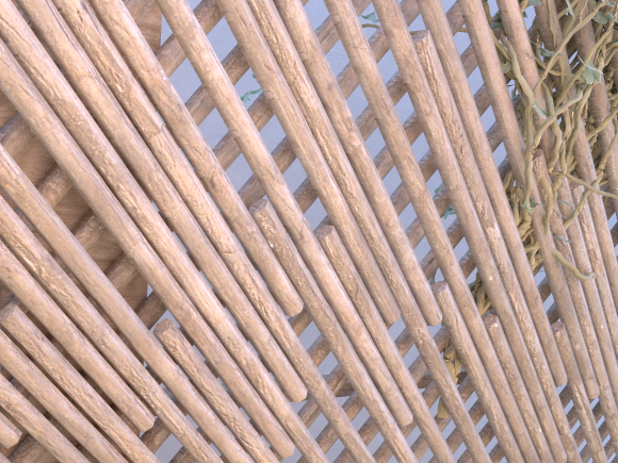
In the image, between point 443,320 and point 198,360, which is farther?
point 443,320

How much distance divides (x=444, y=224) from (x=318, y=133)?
2296mm

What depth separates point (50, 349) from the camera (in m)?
1.19

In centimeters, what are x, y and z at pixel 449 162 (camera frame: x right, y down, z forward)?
(24, -10, 169)

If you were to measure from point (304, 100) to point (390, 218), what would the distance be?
268mm

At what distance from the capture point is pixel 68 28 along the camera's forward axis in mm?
1189

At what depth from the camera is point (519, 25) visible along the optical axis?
175cm

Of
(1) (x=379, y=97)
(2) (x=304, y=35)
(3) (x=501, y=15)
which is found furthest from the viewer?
(3) (x=501, y=15)

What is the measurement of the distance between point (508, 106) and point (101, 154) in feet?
2.71

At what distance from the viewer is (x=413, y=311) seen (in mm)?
1679

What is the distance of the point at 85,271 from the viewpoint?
4.00 ft

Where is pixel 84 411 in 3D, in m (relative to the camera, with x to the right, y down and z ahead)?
(-0.32, 0.24, 1.25)

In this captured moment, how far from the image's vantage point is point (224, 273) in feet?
4.52

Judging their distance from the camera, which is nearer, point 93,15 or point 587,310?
point 93,15

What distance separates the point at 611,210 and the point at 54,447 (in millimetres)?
1441

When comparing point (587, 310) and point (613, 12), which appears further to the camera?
point (587, 310)

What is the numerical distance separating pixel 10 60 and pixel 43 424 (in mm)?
445

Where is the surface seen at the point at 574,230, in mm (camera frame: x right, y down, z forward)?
(542, 12, 1980)

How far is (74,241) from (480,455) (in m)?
1.08

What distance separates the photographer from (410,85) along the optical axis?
1.61m

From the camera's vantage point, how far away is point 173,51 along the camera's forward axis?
1358mm

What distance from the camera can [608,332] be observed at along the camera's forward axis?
2.16 meters

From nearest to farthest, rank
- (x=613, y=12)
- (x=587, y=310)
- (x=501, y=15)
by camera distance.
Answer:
(x=501, y=15) < (x=613, y=12) < (x=587, y=310)
